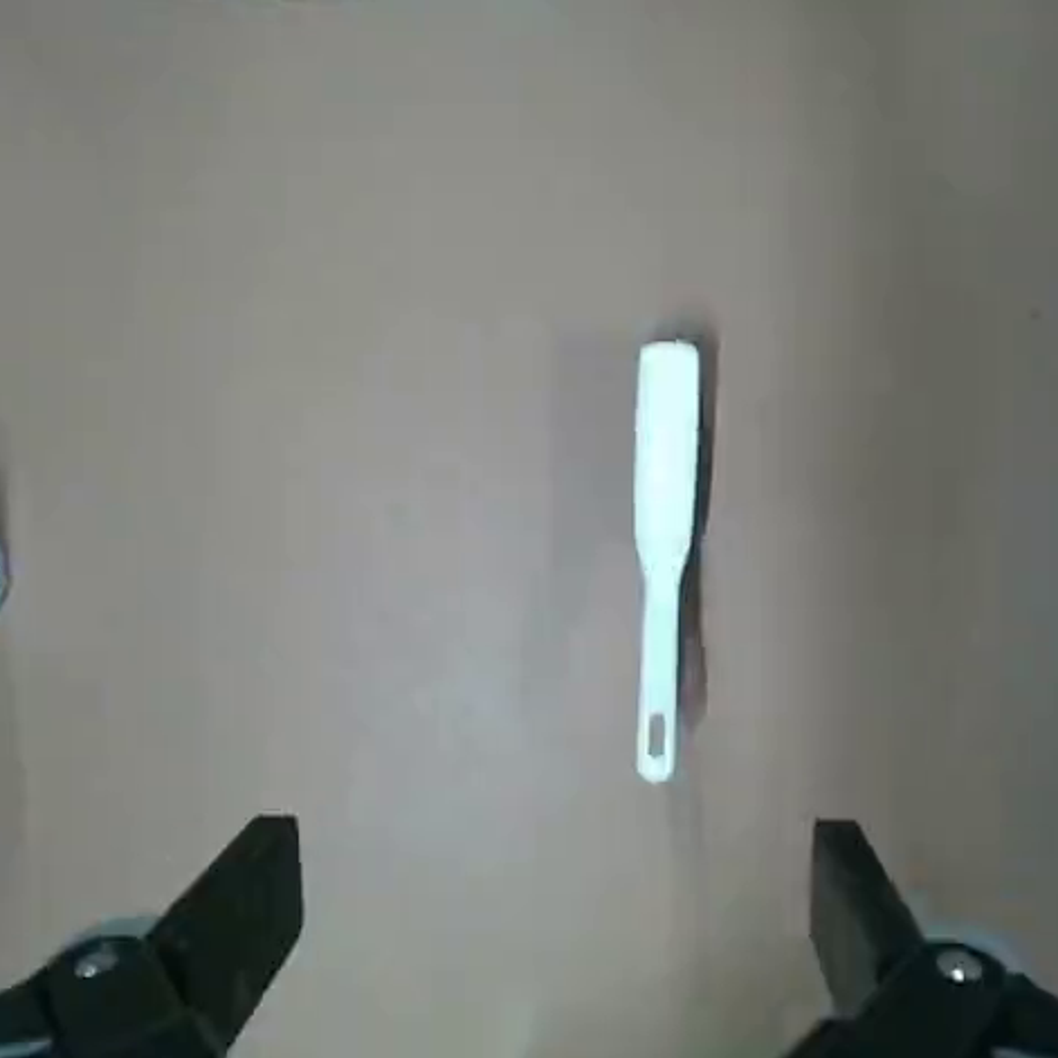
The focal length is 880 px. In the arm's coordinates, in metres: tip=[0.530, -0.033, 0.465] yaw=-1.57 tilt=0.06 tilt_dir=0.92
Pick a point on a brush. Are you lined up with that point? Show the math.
Brush: pixel (661, 551)
Spot straight below the gripper: (640, 564)
Error right in the image: about 0.015 m
Error up in the image: about 0.014 m
Image right, in the arm's axes = (cos(yaw), sin(yaw)) = (cos(-1.57), sin(-1.57)) = (0.001, -1.000)
Image up, in the arm's axes = (-sin(yaw), cos(yaw)) = (1.000, 0.001)
Move = error right * image right + error up * image up = 0.015 * (0.001, -1.000) + 0.014 * (1.000, 0.001) = (0.014, -0.015) m
Target = tip + move = (0.530, -0.033) + (0.014, -0.015) = (0.544, -0.048) m
Length of the move = sqrt(0.014^2 + (-0.015)^2) = 0.021 m
Lined up (within 0.02 m)? 0.021 >= 0.02, so no
